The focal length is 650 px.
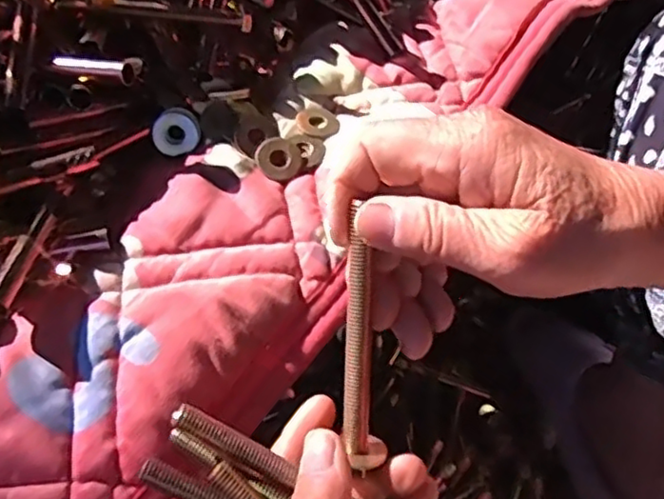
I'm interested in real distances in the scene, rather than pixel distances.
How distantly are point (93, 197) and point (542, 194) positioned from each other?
0.234 meters

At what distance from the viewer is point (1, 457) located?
0.256 meters

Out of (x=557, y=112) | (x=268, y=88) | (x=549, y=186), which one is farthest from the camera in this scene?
(x=557, y=112)

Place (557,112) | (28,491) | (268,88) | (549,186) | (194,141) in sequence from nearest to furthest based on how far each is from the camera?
(549,186)
(28,491)
(194,141)
(268,88)
(557,112)

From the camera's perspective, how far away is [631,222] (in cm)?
21.0

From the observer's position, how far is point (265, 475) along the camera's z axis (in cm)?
23.5

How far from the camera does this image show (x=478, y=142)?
207 mm

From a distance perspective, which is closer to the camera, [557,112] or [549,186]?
[549,186]

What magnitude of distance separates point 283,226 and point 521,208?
15.1 centimetres

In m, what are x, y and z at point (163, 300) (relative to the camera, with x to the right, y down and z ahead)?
(-0.077, 0.023, 0.296)

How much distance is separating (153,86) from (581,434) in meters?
0.468

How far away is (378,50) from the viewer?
40.6 cm

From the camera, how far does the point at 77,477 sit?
0.856 feet

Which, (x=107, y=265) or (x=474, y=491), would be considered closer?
(x=107, y=265)

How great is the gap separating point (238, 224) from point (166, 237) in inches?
1.42

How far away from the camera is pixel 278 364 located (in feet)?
1.007

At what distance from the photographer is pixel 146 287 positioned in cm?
30.3

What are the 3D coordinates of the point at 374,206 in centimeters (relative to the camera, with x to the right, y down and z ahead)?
(1.5, -1.5, 22.2)

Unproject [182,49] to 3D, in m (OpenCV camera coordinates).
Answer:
(-0.089, -0.118, 0.382)

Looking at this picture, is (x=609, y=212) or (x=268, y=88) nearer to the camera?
(x=609, y=212)

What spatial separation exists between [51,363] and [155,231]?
78mm

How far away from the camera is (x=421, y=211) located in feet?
0.713

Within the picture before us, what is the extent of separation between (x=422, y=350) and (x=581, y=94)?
0.810 metres
